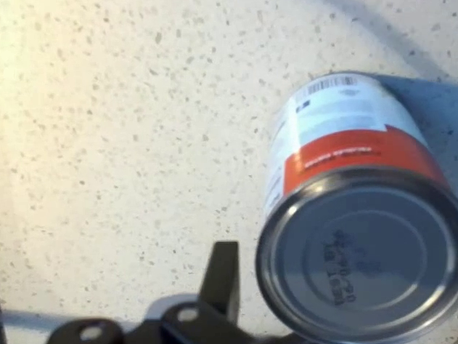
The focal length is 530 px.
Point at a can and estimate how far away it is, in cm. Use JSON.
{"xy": [368, 255], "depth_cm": 17.3}
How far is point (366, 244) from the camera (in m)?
0.172
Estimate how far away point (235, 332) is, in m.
0.108
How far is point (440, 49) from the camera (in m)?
0.255
